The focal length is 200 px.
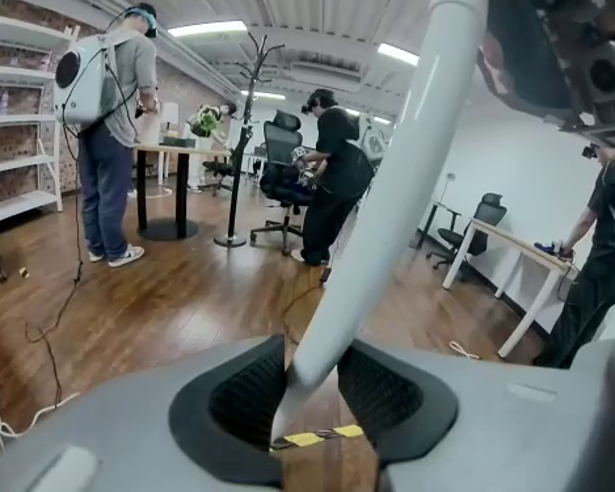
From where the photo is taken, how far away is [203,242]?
63.39 inches

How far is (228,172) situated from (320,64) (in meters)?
3.10

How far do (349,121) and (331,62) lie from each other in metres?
3.71

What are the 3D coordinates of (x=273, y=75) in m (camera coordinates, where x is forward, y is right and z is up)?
(4.035, -0.863, 4.337)

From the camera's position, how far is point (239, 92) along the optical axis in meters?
4.76

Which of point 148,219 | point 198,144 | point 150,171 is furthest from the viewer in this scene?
point 150,171

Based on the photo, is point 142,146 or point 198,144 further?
point 198,144

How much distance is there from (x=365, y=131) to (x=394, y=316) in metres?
1.27

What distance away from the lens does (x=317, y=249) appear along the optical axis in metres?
1.62

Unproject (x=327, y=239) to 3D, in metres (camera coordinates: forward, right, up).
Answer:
(1.559, 0.156, 0.052)

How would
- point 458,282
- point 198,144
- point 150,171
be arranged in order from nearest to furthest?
point 198,144
point 458,282
point 150,171

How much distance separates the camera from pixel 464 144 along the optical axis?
121.19 inches

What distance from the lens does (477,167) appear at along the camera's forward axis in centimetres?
278.7

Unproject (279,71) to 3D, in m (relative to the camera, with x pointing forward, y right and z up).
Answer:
(3.809, -0.662, 4.224)

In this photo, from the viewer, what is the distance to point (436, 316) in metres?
1.33

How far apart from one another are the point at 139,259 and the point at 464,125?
5.46 metres

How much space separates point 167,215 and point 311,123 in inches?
184.67

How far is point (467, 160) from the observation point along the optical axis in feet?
9.93

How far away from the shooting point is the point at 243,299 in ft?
3.64

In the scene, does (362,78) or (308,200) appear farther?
(362,78)

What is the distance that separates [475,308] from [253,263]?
6.843 ft

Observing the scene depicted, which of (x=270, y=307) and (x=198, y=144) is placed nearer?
(x=270, y=307)

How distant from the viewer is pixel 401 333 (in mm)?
1113
